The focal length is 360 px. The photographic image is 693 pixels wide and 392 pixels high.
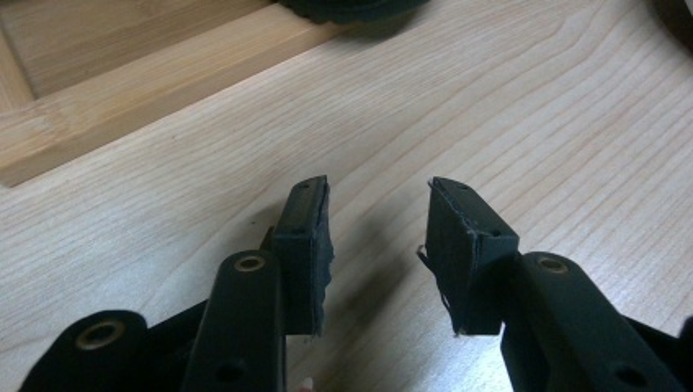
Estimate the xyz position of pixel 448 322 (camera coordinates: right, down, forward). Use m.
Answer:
(0.032, 0.040, 0.112)

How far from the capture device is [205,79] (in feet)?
0.430

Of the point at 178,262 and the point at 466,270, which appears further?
the point at 178,262

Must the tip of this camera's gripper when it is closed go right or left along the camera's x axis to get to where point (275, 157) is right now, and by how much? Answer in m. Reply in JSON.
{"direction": "left", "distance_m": 0.036}

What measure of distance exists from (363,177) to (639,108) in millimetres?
127

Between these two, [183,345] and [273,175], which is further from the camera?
[273,175]

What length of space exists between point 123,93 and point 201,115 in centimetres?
2.6

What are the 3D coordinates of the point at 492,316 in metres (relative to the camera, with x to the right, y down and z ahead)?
(0.032, 0.026, 0.077)

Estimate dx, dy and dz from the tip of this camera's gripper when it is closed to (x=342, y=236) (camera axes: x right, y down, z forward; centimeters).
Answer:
(-1.1, 0.6, 0.7)

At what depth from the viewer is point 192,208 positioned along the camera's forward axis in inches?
4.76

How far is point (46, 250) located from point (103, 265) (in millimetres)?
19

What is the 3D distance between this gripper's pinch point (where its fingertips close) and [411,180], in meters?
0.026

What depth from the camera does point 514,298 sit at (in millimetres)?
70

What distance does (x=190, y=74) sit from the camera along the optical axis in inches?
5.10

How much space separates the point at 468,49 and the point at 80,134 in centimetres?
15.7

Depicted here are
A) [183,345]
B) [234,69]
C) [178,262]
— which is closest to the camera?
[183,345]

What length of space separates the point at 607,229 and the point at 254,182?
13.0 cm

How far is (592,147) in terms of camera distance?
143 mm

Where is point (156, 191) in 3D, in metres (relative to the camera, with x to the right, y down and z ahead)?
(-0.066, -0.002, 0.122)

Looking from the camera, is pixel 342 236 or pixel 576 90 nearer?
pixel 342 236

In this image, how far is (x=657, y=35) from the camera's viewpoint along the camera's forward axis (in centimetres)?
17.2

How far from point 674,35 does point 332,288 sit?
0.206m

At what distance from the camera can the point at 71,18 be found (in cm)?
14.1

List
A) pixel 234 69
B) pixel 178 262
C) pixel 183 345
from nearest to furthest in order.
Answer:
pixel 183 345, pixel 178 262, pixel 234 69

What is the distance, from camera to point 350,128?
0.453 ft

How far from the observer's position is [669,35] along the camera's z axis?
173mm

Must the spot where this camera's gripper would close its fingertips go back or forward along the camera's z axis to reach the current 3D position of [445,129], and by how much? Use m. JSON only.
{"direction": "forward", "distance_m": 0.028}
